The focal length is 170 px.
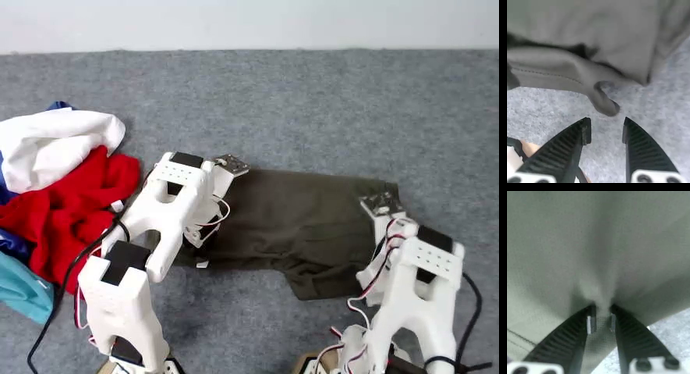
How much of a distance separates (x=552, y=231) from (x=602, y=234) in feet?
0.08

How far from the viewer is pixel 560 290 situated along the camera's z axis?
10.9cm

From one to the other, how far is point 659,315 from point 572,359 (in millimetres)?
73

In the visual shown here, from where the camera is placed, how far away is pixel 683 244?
3.74 inches

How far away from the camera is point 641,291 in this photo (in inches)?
4.42

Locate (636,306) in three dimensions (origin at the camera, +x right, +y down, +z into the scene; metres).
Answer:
(0.027, 0.017, 0.120)

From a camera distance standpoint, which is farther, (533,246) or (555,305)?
(555,305)

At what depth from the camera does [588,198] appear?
0.257 feet

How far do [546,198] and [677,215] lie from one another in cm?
6.3

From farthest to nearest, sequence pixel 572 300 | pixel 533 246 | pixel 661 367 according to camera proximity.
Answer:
pixel 572 300, pixel 533 246, pixel 661 367

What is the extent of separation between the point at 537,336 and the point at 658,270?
97 millimetres

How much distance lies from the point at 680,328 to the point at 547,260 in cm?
11.8

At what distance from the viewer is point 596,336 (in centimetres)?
13.6

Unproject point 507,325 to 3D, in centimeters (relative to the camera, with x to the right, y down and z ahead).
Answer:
(-6.2, 2.9, 12.1)

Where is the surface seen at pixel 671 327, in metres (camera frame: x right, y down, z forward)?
(0.059, 0.037, 0.140)

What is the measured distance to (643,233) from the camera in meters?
0.09

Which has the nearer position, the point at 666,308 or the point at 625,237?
the point at 625,237

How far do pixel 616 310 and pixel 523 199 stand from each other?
8.0 cm

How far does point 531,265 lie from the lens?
0.320ft

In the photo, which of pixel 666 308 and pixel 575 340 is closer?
pixel 575 340

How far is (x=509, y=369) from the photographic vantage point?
7.2cm

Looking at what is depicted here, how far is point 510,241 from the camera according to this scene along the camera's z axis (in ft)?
0.29

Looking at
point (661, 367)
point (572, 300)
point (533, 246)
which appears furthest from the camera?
point (572, 300)
